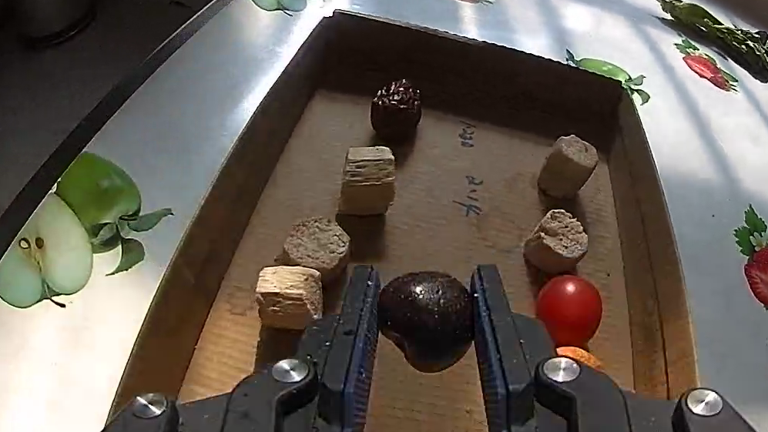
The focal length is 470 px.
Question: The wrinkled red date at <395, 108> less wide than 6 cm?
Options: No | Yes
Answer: Yes

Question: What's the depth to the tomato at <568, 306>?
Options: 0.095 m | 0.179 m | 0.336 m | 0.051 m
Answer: 0.179 m

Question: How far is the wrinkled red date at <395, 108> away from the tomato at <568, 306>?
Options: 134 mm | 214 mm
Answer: 134 mm

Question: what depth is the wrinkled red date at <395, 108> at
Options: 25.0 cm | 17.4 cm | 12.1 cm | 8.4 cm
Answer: 25.0 cm

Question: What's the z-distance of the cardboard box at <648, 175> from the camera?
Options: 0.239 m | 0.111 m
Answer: 0.239 m

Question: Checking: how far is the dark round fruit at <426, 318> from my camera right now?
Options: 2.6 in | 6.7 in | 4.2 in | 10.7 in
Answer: 4.2 in

